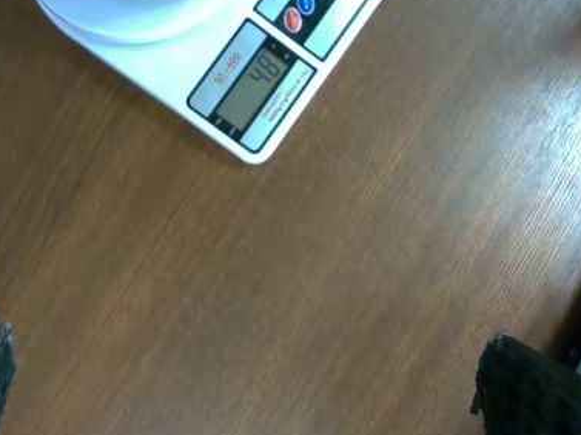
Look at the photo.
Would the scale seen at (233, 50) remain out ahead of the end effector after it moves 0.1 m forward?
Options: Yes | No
Yes
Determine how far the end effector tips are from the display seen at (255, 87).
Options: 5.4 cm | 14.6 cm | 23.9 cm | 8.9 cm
23.9 cm
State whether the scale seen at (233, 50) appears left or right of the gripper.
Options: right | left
left
